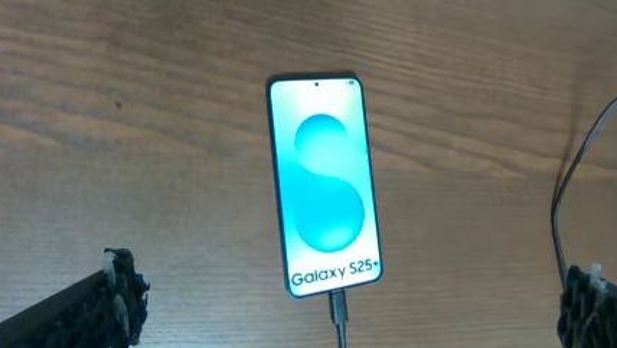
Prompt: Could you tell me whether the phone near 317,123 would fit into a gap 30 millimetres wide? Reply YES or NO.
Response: NO

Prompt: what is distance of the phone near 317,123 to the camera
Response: It's 347 millimetres away.

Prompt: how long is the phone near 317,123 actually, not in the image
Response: I'd guess 159 millimetres.

